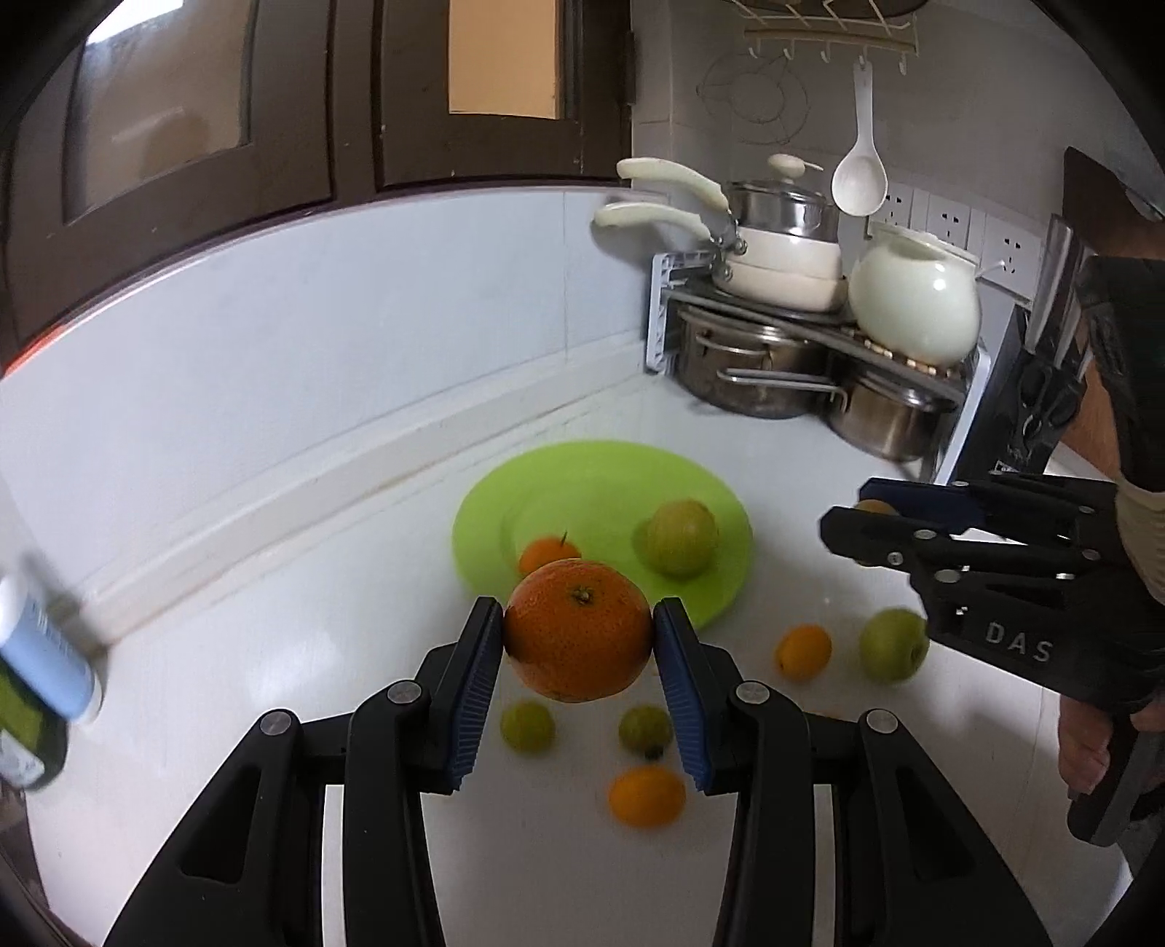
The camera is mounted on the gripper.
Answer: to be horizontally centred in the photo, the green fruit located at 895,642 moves left.
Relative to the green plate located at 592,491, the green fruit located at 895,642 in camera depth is closer.
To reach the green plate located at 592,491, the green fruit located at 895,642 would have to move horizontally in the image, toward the left.
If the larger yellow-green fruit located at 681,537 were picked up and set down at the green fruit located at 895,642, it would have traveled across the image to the right.
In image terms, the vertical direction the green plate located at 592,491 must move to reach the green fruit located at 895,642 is down.
